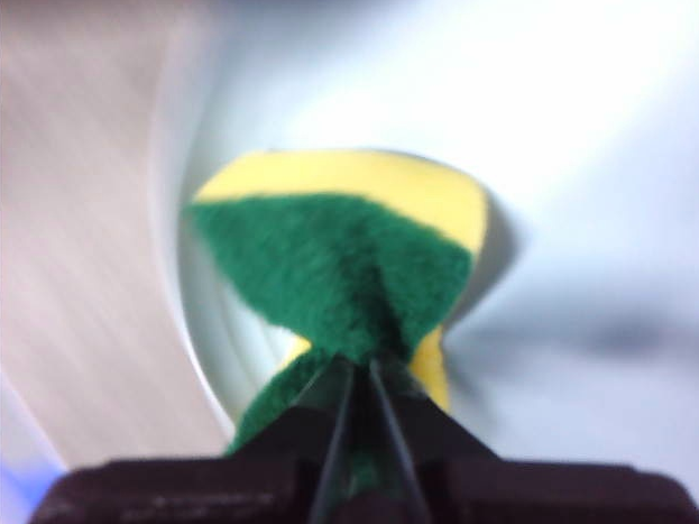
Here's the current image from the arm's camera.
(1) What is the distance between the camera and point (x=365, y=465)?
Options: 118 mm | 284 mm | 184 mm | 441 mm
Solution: 118 mm
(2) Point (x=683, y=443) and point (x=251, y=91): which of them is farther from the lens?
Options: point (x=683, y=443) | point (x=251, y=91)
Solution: point (x=251, y=91)
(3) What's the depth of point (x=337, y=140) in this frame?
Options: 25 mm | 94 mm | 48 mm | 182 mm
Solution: 182 mm
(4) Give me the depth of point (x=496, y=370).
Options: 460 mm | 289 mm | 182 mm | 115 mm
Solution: 182 mm
